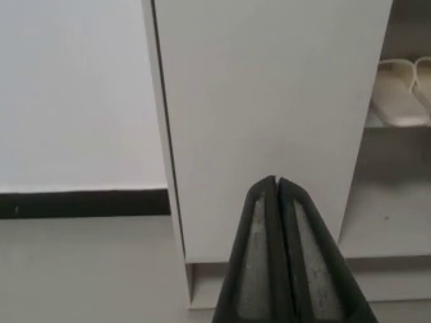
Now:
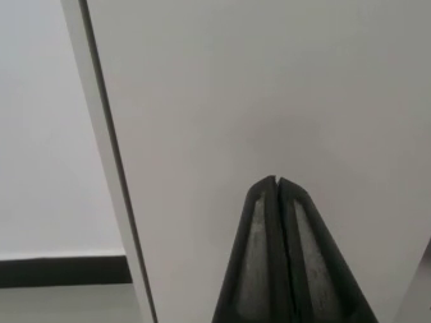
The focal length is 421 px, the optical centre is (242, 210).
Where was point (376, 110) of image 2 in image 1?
[316, 35]
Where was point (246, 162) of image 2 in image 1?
[238, 70]
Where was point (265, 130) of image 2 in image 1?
[249, 48]
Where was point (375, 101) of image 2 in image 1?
[315, 29]
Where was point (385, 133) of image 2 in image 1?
[323, 51]
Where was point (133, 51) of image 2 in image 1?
out of view
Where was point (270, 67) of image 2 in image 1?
[251, 6]
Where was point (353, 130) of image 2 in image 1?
[303, 49]
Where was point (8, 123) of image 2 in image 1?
[63, 73]
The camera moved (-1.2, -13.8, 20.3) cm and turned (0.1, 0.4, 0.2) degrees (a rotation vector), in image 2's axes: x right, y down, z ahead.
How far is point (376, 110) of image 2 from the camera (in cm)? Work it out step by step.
In image 1: (316, 35)
Lens distortion: small
Corrected for the turn = (316, 35) rotated by (-0.1, -0.4, -0.2) degrees = (312, 36)
Disparity in y = 36 - 110 = -74 px
Pixels from centre = 36 - 210 = -174 px
Depth = (focal length * move down - pixels from centre * move ahead) / disparity = (421 * (-13.8) - (-174) * 20.3) / (-74) = (-5809.8 - (-3532.2)) / (-74) = -2277.6 / (-74) = 30.8 cm
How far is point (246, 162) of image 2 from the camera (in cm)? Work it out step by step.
In image 1: (238, 70)
Lens distortion: small
Corrected for the turn = (238, 70) rotated by (-0.1, -0.4, -0.2) degrees = (235, 71)
Disparity in y = 71 - 162 = -91 px
Pixels from centre = 71 - 210 = -139 px
Depth = (focal length * move down - pixels from centre * move ahead) / disparity = (421 * (-13.8) - (-139) * 20.3) / (-91) = (-5809.8 - (-2821.7)) / (-91) = -2988.1 / (-91) = 32.8 cm
